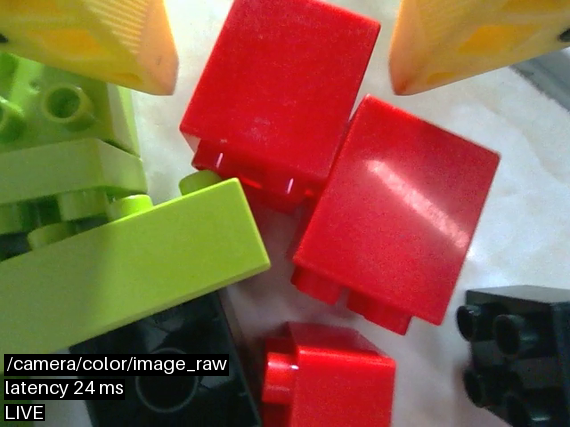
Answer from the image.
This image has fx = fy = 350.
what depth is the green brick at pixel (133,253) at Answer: 6.6 cm
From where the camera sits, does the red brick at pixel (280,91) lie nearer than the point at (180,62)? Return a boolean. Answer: true
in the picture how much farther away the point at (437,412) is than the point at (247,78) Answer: 2.3 cm
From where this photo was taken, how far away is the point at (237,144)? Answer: 7.1 cm
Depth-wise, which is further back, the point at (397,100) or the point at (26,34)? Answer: the point at (397,100)
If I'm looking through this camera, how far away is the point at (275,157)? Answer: 7.1 cm
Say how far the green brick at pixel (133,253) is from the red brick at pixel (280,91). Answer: 4.3 cm
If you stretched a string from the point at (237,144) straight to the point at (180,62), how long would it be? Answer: 5.1 cm
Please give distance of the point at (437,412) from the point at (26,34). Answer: 12.8 cm
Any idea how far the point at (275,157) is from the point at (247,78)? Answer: 1.8 cm
